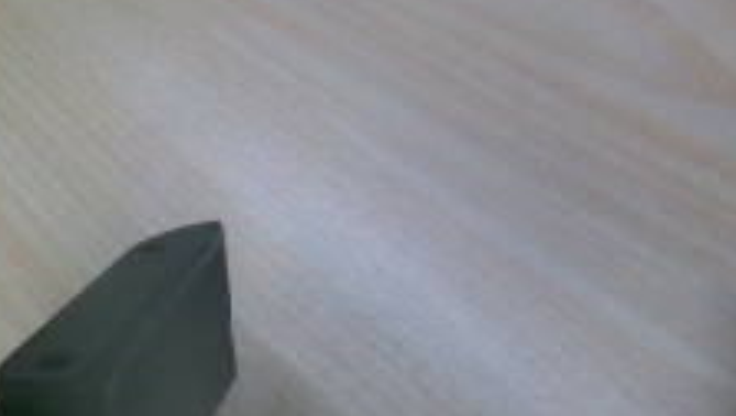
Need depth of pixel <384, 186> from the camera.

0.128 m

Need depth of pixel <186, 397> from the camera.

0.082 m

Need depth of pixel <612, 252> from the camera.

0.115 m

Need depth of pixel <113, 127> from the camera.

0.144 m

